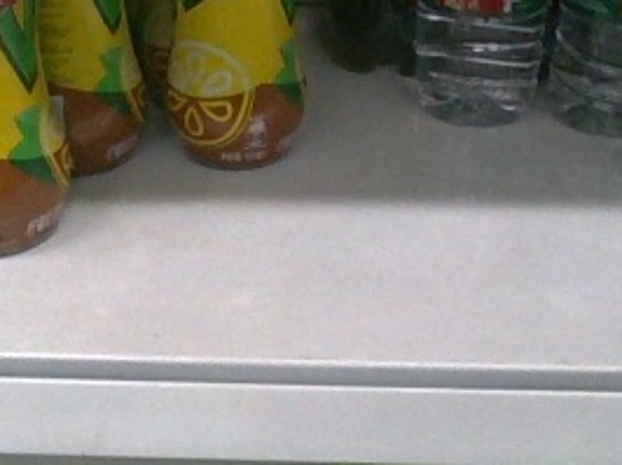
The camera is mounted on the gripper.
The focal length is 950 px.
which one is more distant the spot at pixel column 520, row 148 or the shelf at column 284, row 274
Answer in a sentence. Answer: My answer is the spot at pixel column 520, row 148.
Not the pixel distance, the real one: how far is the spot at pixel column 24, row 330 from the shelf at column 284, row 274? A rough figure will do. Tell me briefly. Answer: roughly 103 mm
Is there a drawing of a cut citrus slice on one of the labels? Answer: Yes, there is.
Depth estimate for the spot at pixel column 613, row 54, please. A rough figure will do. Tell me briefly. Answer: 468 mm from the camera.
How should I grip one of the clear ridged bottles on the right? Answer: Close around its sides gently, since thin clear plastic can buckle if squeezed hard.
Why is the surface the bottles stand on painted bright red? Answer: It isn't red; the surface under the bottles is white or light grey.
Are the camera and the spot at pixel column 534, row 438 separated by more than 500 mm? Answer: No
